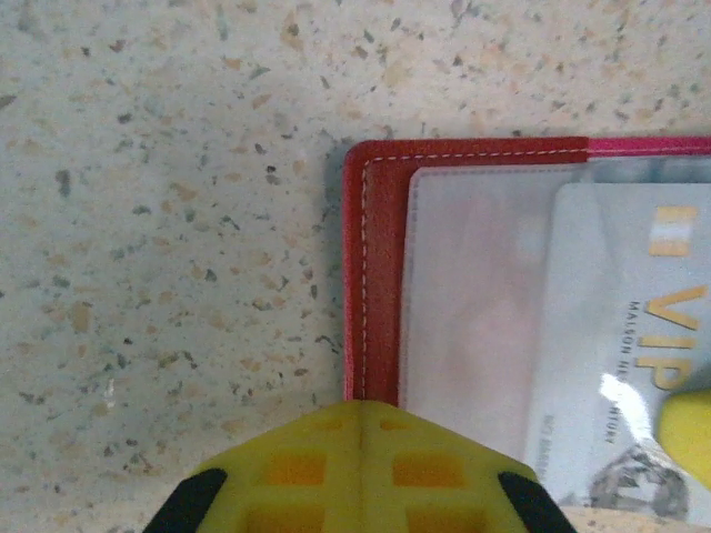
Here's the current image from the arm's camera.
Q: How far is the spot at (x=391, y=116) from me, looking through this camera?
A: 8.5 cm
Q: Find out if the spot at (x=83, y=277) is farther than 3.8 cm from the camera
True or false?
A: True
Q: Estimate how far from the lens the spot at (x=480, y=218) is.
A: 9.3 cm
